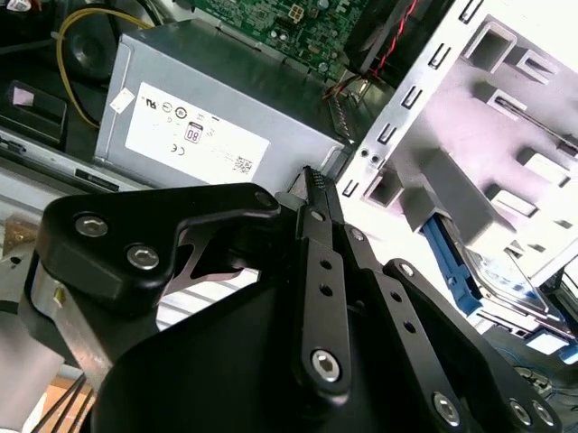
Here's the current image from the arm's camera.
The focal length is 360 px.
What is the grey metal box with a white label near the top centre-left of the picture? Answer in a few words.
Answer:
A computer power supply
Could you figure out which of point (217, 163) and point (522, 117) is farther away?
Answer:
Point (522, 117)
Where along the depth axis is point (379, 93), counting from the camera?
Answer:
About 254 millimetres
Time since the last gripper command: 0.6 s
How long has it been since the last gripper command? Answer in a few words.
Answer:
0.6 s
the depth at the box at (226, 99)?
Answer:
About 198 millimetres
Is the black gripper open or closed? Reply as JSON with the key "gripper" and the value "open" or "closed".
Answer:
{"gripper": "closed"}
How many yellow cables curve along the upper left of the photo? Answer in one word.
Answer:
One
